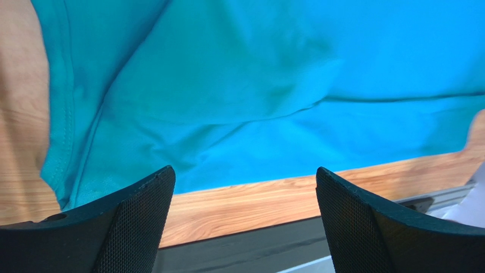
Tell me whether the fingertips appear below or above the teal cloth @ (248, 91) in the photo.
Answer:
below
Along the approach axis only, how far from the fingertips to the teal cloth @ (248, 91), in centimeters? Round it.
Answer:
9 cm
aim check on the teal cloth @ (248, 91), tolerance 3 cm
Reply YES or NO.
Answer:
YES
